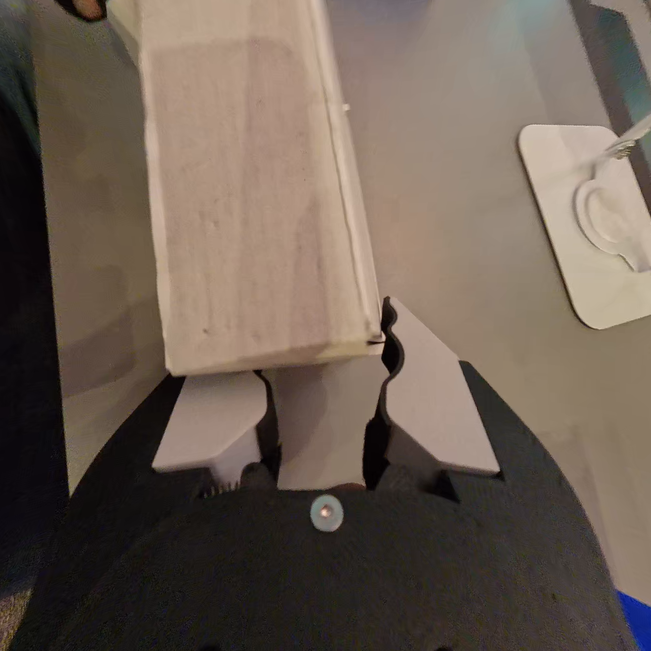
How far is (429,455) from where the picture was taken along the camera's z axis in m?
0.063

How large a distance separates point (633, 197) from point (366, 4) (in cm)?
36.5

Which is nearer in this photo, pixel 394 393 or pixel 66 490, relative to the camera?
pixel 394 393

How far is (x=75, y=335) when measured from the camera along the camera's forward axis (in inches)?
6.30

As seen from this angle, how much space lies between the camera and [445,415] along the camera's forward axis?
0.239 feet

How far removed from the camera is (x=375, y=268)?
0.221 m

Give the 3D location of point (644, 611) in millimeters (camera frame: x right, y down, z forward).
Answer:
(225, 202, 193)

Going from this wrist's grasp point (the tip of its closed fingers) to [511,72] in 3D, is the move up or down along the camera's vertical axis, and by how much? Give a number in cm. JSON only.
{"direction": "up", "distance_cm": 27.0}

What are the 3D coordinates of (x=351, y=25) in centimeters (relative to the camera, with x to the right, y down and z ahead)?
(2.4, -28.1, 25.6)

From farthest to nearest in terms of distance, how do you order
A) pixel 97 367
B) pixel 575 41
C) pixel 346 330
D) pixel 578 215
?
pixel 575 41
pixel 578 215
pixel 97 367
pixel 346 330

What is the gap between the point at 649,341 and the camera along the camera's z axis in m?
0.293

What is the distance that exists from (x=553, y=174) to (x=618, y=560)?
369 millimetres

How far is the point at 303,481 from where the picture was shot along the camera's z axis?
18.0 cm

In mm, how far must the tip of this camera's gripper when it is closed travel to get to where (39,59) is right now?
248

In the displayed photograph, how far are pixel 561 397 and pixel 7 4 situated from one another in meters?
0.528

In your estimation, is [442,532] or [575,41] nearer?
[442,532]

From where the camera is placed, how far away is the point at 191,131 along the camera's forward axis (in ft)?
0.241

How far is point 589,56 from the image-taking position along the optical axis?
13.94 inches

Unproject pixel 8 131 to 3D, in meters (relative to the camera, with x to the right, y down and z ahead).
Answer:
(-0.206, -0.126, 0.177)

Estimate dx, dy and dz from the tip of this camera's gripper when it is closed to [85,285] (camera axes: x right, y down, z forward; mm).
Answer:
(-146, -10, 13)

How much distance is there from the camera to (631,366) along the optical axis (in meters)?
0.280

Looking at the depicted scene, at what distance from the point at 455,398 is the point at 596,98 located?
50.6 centimetres

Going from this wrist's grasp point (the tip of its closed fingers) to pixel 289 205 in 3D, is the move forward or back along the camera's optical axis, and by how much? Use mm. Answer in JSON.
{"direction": "back", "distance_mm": 82}

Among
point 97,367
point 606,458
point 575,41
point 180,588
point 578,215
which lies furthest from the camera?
point 575,41

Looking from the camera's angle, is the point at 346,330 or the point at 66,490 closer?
the point at 346,330

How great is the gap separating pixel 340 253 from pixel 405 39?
344 mm

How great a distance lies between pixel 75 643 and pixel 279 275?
6.7cm
